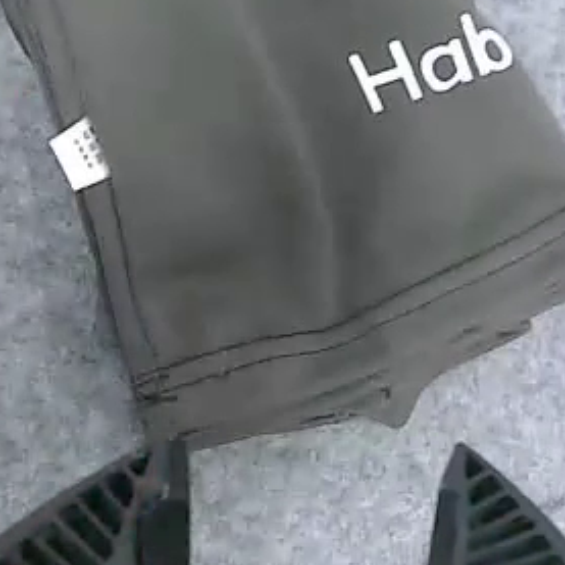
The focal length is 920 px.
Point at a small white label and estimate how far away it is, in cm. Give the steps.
Location: (78, 149)
Edges: (67, 129), (94, 182)
Size in pixels = sqrt((94 - 67)^2 + (182 - 129)^2) = 59 px
Real size ≈ 1.4 cm
Depth = focal length * real size / size in pixels = 920 * 1.4 / 59 = 21.8 cm
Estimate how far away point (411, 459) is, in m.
0.292
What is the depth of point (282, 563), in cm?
27.5
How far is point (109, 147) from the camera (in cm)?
23.5
